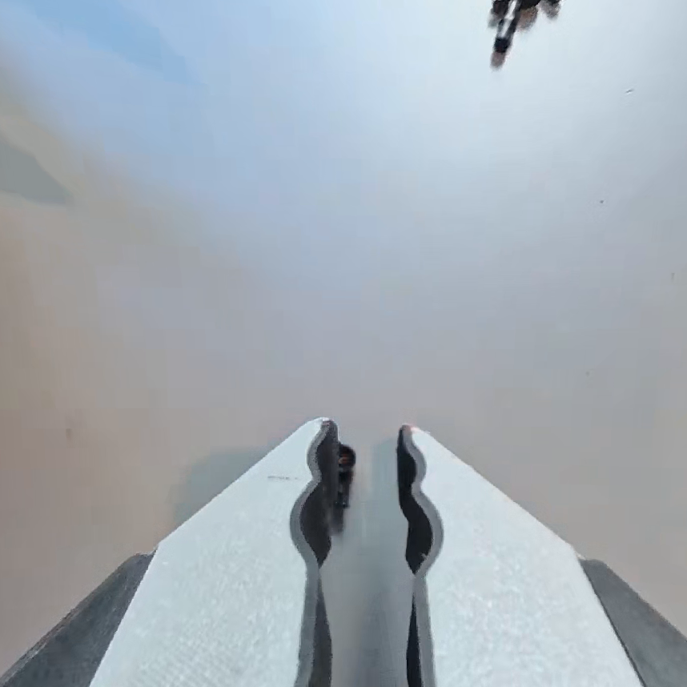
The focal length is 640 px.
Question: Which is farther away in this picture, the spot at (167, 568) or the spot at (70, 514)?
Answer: The spot at (70, 514).

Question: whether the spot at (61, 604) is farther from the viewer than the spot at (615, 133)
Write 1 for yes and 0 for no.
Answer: 0

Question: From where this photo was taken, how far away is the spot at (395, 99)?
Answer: 0.223 metres.

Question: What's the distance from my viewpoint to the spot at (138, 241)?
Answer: 0.202 metres.

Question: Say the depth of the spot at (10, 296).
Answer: 0.194 metres.

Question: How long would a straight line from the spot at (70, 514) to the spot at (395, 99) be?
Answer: 0.157 metres.

